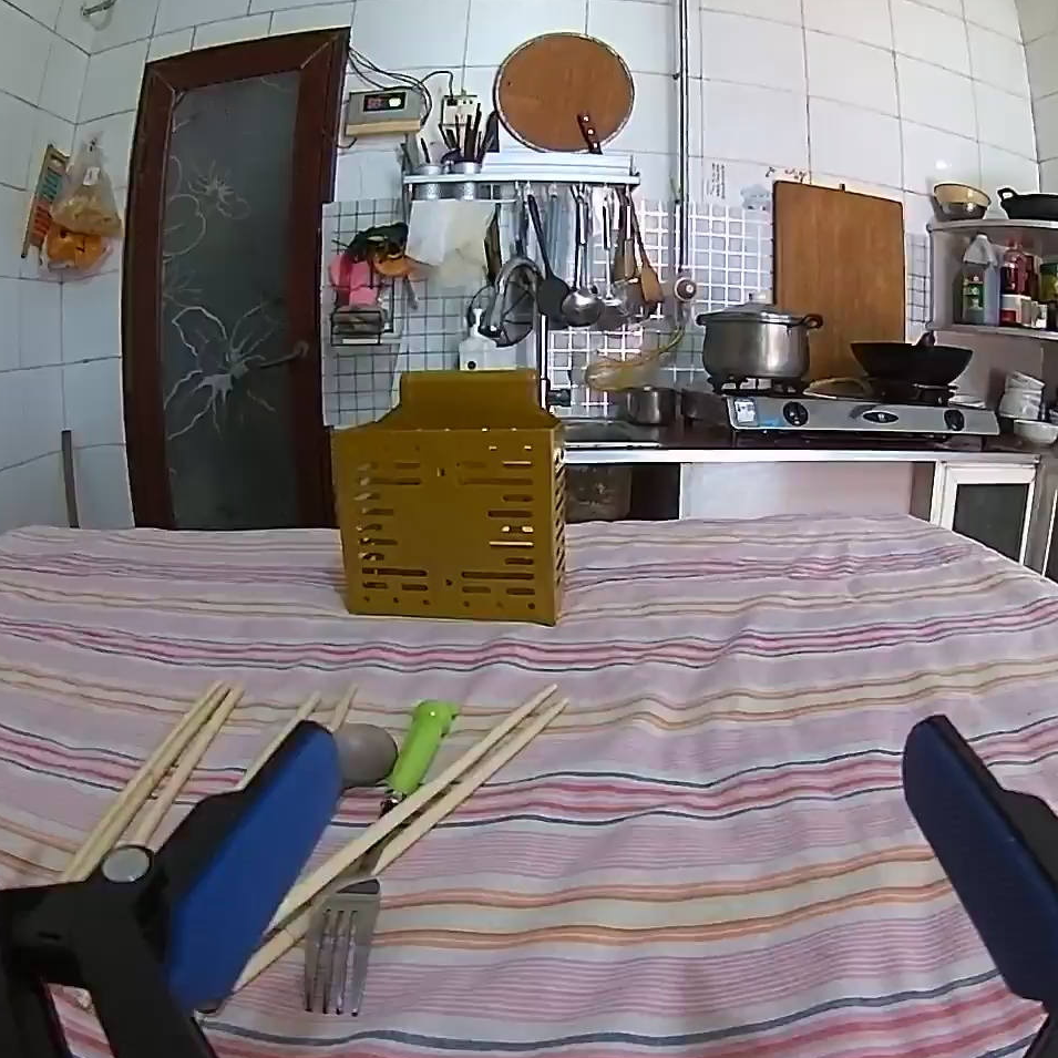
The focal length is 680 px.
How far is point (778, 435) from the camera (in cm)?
135.9
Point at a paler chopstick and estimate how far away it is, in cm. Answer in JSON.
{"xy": [470, 771], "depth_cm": 28.1}
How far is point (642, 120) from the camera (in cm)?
162.2
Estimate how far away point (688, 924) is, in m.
0.192
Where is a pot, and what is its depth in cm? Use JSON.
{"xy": [753, 341], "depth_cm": 141.3}
